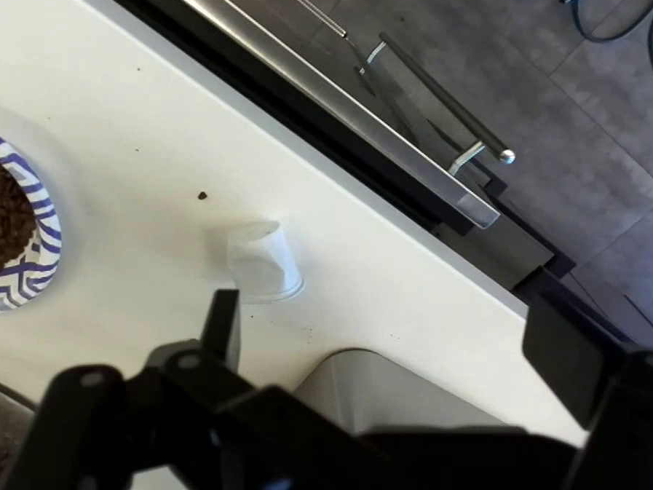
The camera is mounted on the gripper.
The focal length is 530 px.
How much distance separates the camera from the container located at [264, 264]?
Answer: 34 cm
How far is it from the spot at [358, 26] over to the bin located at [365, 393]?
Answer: 92 cm
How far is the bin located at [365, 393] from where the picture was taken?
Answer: 39 cm
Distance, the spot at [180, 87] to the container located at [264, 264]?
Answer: 12 cm
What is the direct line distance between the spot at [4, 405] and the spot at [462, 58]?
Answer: 107 cm
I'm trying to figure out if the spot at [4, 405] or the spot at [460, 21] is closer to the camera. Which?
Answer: The spot at [4, 405]
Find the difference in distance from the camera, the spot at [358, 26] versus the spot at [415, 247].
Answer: 73 cm
